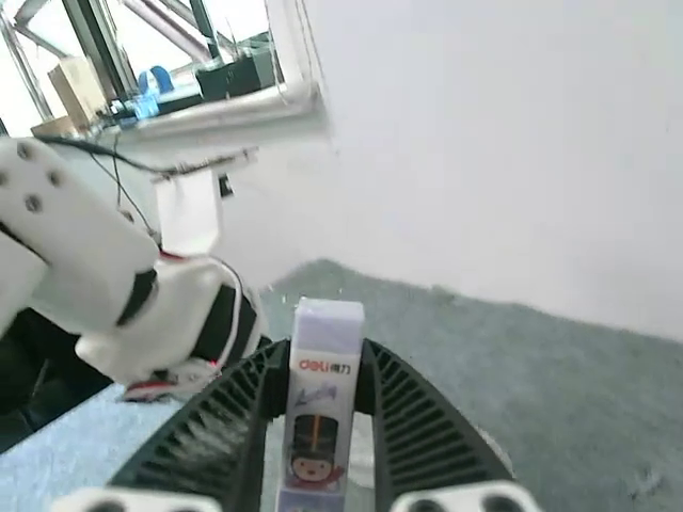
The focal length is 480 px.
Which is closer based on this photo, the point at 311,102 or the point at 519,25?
the point at 519,25

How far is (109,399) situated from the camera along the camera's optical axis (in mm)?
583

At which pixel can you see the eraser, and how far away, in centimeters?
(319, 412), 11.9 centimeters

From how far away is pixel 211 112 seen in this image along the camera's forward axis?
2.396ft

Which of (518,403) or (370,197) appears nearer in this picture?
(518,403)

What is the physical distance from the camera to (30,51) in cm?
190.3

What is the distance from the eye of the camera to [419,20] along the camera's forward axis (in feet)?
1.545

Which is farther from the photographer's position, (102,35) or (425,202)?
(102,35)

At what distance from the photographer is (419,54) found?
0.487m

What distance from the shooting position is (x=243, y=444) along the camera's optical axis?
0.292 ft

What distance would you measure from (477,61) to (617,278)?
0.238 metres

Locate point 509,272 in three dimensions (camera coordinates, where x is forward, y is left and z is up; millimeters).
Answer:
(522, -171, -17)

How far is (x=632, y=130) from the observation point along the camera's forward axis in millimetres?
382

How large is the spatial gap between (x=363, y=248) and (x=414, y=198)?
0.133 metres

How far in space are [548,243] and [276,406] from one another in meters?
0.420

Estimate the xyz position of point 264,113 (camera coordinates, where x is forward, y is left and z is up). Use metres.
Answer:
(0.664, 0.121, 0.197)

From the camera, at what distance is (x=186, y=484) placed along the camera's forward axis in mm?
77

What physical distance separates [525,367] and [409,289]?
0.204 meters
